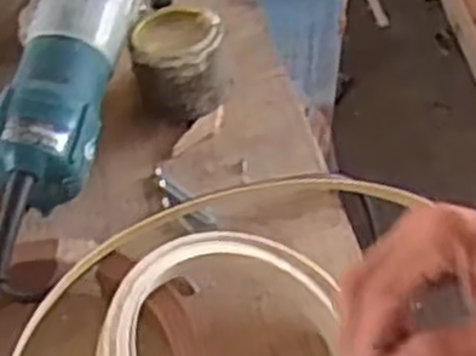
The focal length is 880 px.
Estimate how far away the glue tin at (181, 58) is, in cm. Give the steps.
Endpoints: (175, 4), (175, 124)
True size ~ 9.4 cm
Size in the image = 124 - 4 = 120 px
Depth = focal length * true size / size in the image = 880 * 9.4 / 120 = 68.9 cm
